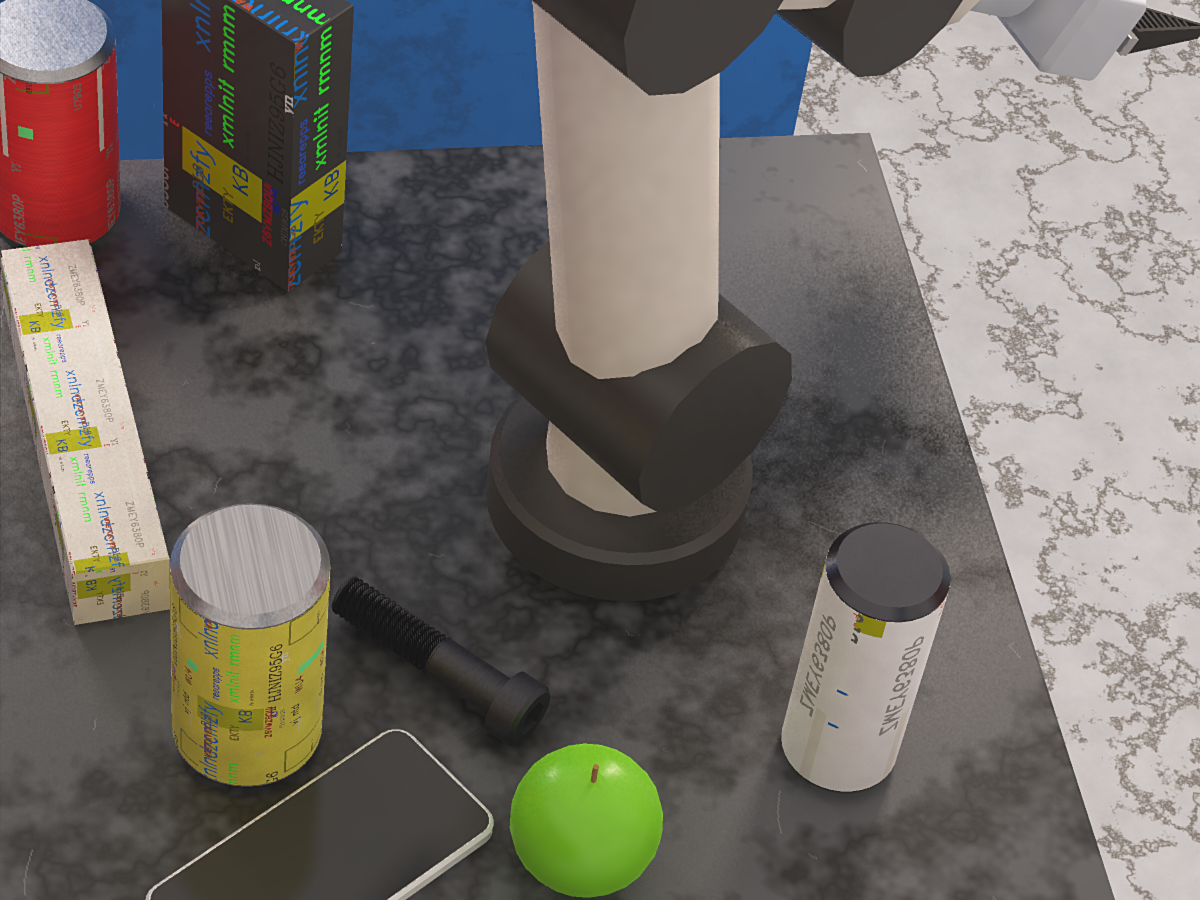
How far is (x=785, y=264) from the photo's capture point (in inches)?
59.97

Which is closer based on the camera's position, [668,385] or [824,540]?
[668,385]

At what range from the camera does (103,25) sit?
1409 millimetres

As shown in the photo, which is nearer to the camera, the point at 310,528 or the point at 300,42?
the point at 310,528

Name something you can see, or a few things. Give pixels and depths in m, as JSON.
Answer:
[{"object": "box", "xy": [84, 433], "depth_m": 1.349}, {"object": "bolt", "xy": [447, 662], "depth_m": 1.302}]

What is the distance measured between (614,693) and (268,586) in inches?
8.01

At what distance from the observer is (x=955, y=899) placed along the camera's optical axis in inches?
50.22

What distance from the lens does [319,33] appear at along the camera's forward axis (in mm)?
1360

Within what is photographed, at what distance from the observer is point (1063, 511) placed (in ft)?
8.604

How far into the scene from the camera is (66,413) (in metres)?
1.355

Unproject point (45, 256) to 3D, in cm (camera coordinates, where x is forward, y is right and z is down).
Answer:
(142.0, -27.0, -9.4)

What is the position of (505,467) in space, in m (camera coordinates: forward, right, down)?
(1.366, -0.044, 0.008)

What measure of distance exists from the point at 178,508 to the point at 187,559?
0.177 meters

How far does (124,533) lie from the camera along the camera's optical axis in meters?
1.312

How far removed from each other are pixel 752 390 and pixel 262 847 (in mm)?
296

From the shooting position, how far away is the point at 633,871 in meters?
1.229

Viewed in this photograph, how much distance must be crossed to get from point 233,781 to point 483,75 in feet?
1.939

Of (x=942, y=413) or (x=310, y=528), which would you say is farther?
(x=942, y=413)
